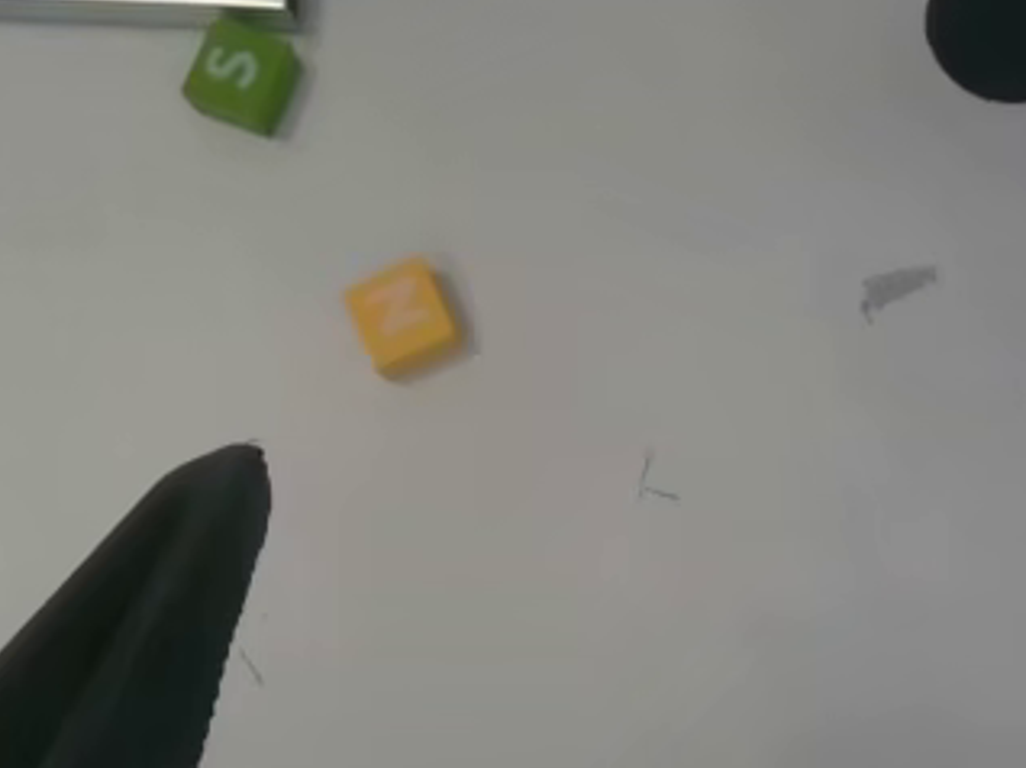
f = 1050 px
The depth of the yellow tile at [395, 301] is 342 mm.
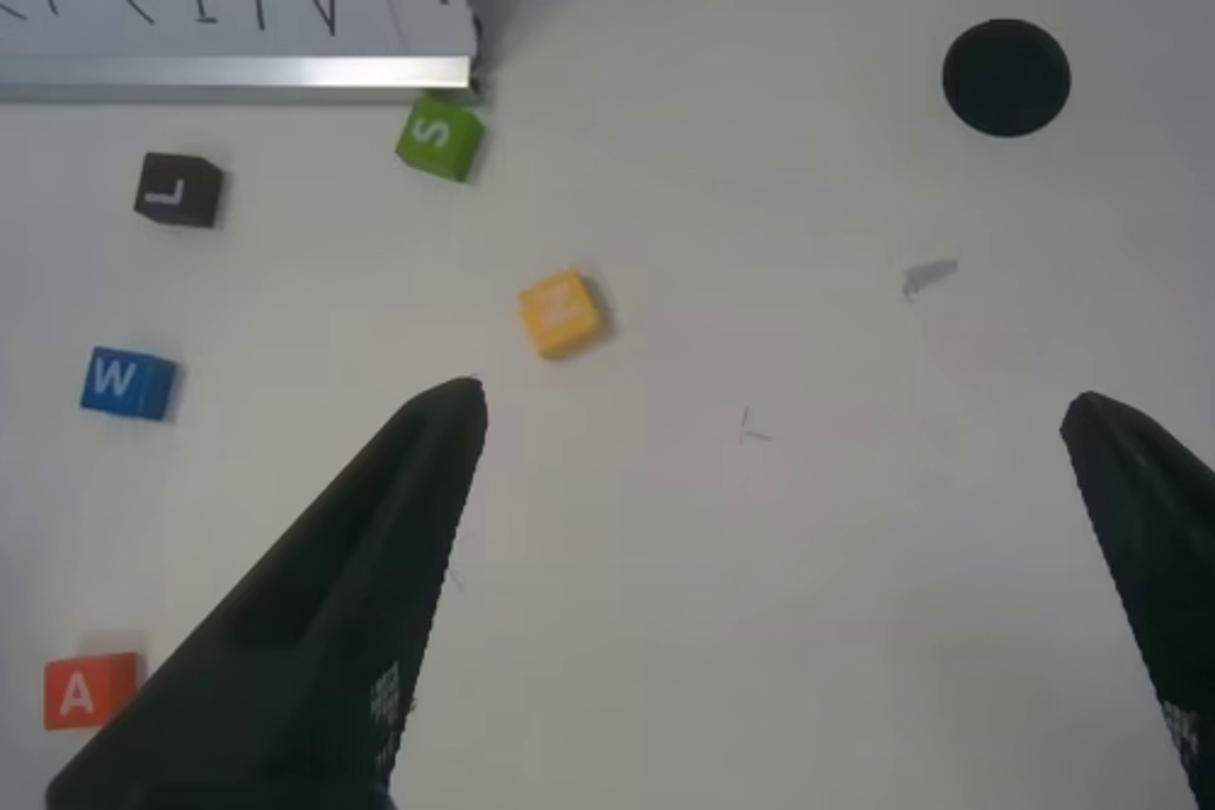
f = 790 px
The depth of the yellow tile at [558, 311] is 348 mm.
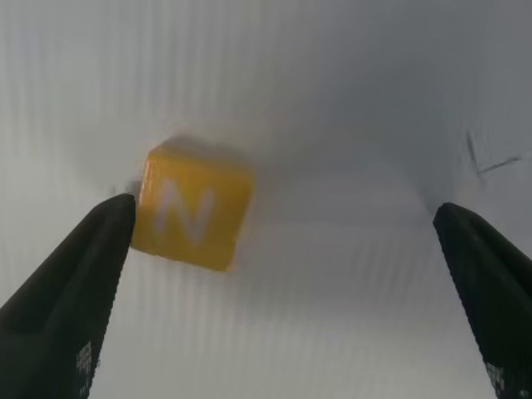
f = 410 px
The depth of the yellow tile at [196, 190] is 111 mm.
